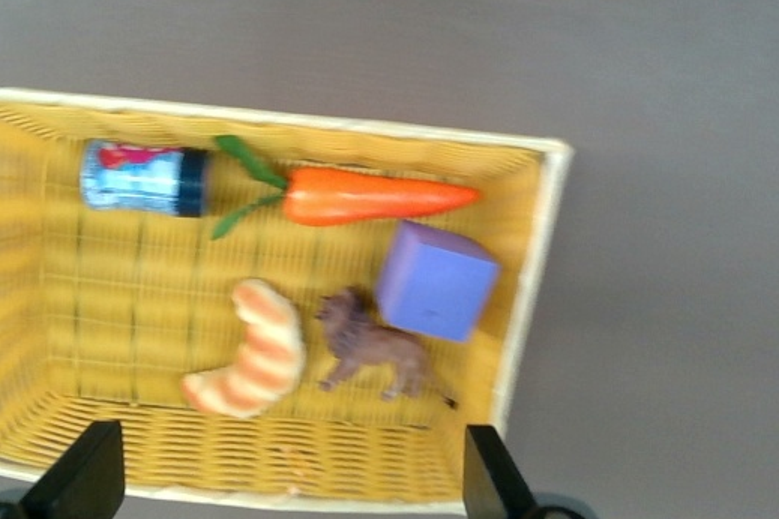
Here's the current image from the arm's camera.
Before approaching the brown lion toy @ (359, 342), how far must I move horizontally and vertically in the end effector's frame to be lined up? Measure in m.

right: 0.029 metres, down: 0.059 metres

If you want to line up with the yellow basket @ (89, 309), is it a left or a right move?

left

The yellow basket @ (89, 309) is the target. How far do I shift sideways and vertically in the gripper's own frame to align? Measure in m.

left: 0.182 metres, down: 0.039 metres

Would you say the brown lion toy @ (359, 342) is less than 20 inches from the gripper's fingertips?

yes

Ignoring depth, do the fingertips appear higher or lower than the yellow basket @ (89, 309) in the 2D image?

lower

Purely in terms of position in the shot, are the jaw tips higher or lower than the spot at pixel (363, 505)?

higher

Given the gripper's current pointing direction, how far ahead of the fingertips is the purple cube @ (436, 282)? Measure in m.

around 0.231 metres

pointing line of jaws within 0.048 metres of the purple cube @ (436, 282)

no

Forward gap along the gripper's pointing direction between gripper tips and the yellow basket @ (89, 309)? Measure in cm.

around 28.9 centimetres

